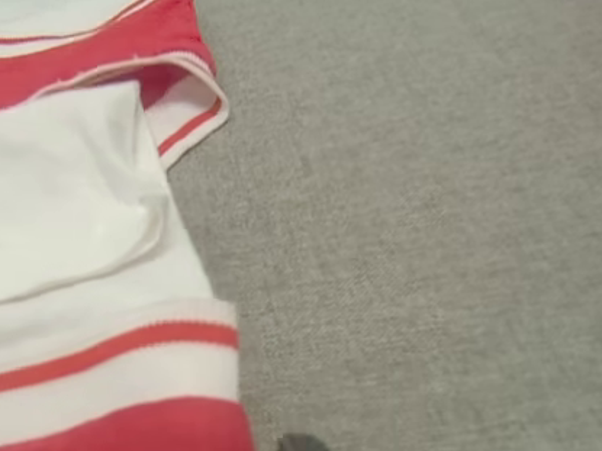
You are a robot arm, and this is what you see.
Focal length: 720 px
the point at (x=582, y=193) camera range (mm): 188
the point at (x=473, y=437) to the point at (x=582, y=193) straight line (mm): 77
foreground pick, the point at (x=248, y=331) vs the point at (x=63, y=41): point at (x=248, y=331)
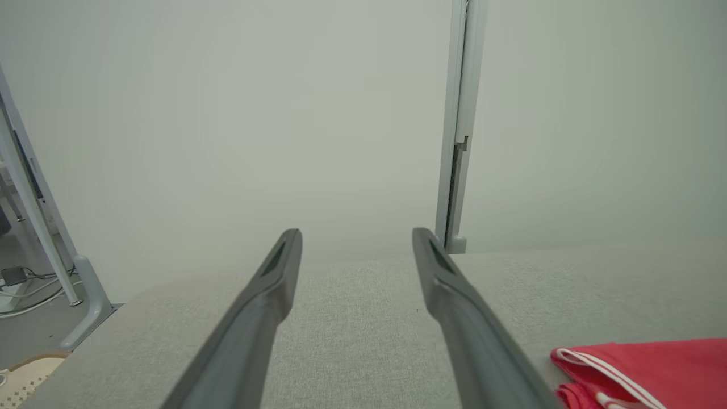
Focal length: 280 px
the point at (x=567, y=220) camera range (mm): 777
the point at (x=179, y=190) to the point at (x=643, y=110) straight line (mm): 1176
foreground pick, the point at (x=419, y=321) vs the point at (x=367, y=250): point at (x=419, y=321)
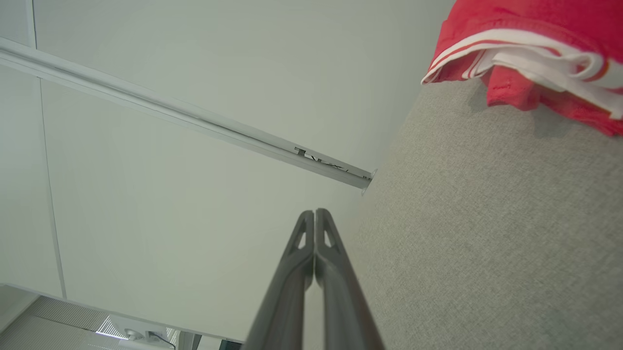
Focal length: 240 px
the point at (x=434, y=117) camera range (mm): 311
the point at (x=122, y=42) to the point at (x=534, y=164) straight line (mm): 882
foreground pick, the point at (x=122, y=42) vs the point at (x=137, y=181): point at (x=122, y=42)
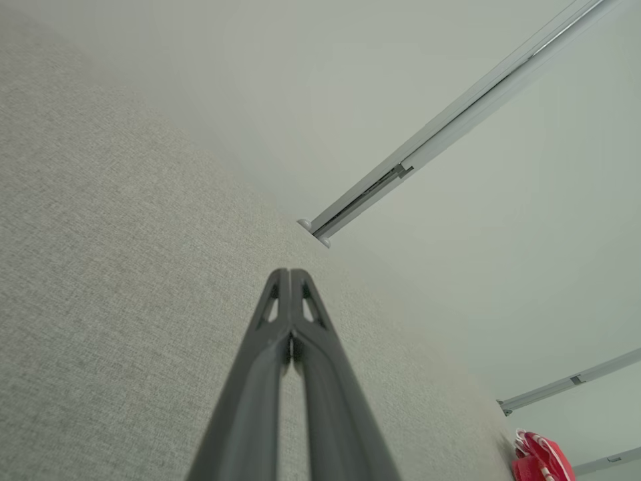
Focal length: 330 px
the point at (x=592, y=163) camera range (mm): 752
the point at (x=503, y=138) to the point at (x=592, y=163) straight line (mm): 219
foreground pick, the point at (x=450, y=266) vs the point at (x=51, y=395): point at (x=51, y=395)
